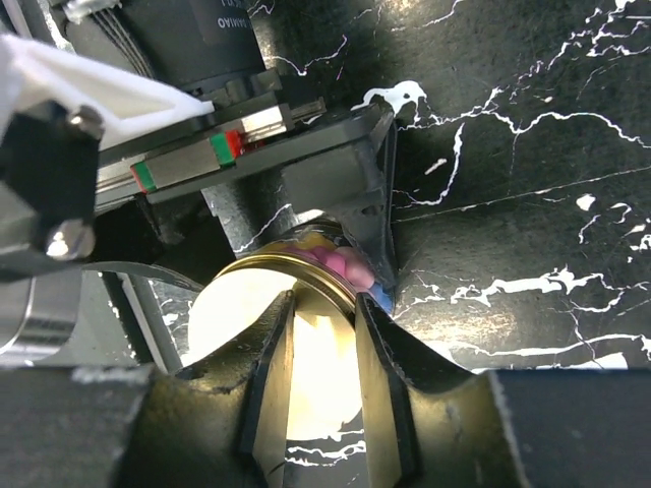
**Question:** What's the depth to the point at (450, 223)?
(a) 19.1 centimeters (b) 12.8 centimeters (c) 5.8 centimeters (d) 8.6 centimeters
**Answer:** a

**Question:** Between the point at (530, 307) and the point at (157, 158), what's the distance?
(a) 9.2 centimeters (b) 17.4 centimeters
**Answer:** b

**Question:** Looking at this photo, what's the depth of the point at (390, 412)?
(a) 3.3 centimeters (b) 6.4 centimeters
**Answer:** b

**Question:** Say whether the point at (530, 307) sits closer to the lens than the point at (157, 158) does.
(a) Yes (b) No
**Answer:** b

**Question:** Camera distance of the point at (228, 325)?
(a) 16.7 centimeters (b) 31.7 centimeters
**Answer:** a

**Question:** Estimate the real-world distance between the point at (555, 190) and the point at (450, 223).
(a) 9.7 centimeters (b) 4.7 centimeters (c) 20.3 centimeters
**Answer:** b

**Question:** Is the point at (460, 83) less than 10 centimeters away from where the picture was taken?
(a) Yes (b) No
**Answer:** b

